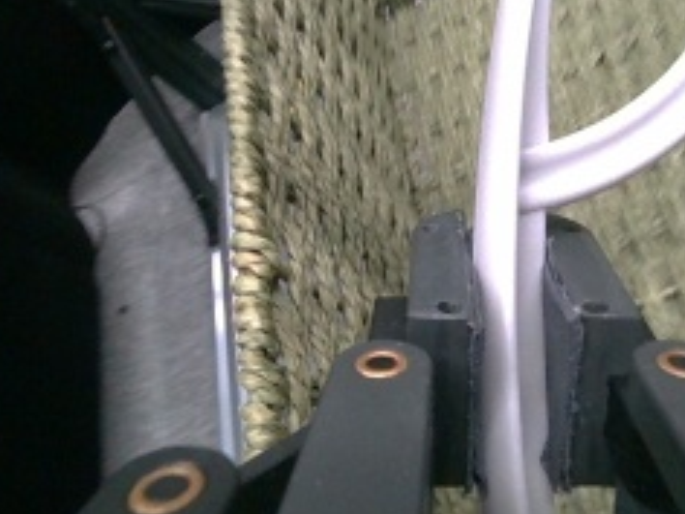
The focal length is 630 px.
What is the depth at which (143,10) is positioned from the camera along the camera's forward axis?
1141 mm

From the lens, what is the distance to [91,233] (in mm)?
1272

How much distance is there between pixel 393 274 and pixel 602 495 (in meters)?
0.092

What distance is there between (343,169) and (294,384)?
0.265ft

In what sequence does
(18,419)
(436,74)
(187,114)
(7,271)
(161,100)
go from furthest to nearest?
1. (187,114)
2. (161,100)
3. (7,271)
4. (18,419)
5. (436,74)

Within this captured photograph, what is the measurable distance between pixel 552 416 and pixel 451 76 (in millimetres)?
212

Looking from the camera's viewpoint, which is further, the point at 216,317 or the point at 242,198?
the point at 216,317

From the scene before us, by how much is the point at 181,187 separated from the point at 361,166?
1.064 m

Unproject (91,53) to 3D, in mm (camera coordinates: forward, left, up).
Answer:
(1149, 430, 354)

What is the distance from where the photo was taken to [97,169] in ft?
4.151

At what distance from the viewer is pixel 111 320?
117.4 cm

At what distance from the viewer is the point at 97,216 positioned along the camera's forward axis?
1308 mm

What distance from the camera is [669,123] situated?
0.089m

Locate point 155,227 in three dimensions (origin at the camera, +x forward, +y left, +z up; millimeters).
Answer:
(1214, 336, 55)

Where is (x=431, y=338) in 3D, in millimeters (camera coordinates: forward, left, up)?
(80, -11, -10)

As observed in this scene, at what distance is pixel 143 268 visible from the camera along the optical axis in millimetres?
1189

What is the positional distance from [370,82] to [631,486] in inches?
7.95

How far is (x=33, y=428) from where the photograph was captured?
950 millimetres

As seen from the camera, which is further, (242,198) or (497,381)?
(242,198)

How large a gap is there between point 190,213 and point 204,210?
0.047 meters

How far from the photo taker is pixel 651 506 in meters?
0.067

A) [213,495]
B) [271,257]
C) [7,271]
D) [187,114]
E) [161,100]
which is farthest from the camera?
[187,114]

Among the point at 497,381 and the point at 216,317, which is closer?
the point at 497,381
